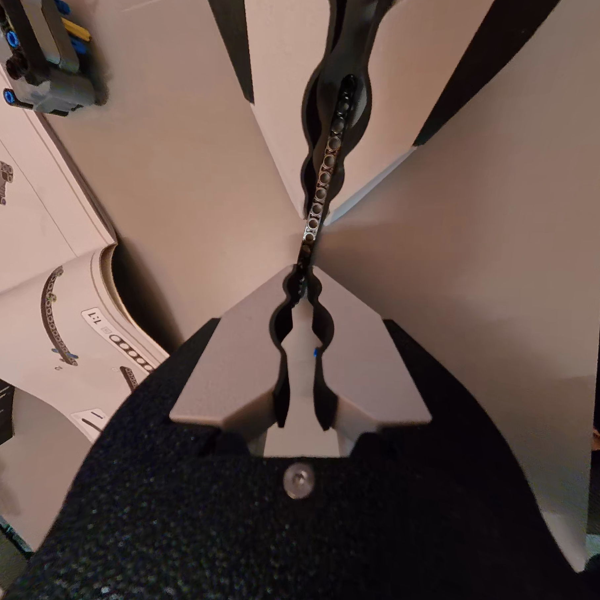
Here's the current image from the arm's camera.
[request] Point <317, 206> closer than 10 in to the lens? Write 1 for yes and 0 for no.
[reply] 1
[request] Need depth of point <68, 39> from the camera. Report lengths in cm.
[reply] Approx. 12.6 cm.
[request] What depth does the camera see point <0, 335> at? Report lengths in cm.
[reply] Approx. 17.6 cm.
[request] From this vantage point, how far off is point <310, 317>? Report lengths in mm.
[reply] Approx. 180 mm.
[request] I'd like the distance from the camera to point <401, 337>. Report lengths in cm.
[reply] Approx. 8.9 cm.
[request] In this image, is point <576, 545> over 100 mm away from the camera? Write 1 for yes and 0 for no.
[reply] 1
